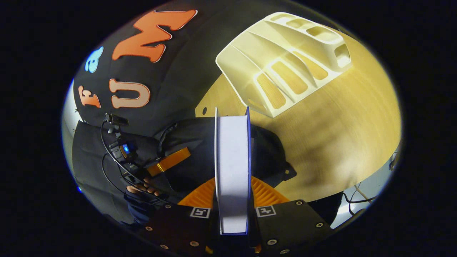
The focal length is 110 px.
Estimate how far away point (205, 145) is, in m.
0.276
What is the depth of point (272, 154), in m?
0.279
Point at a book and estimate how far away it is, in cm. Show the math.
Position in the image: (232, 168)
Edge pixels: (214, 171), (251, 171)
Size in the image = 251 - 214 = 37 px
Real size ≈ 3.6 cm
Depth = focal length · real size / size in the image = 110 · 3.6 / 37 = 10.7 cm
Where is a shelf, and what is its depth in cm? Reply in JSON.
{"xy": [285, 61], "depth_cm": 29.4}
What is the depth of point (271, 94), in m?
0.338
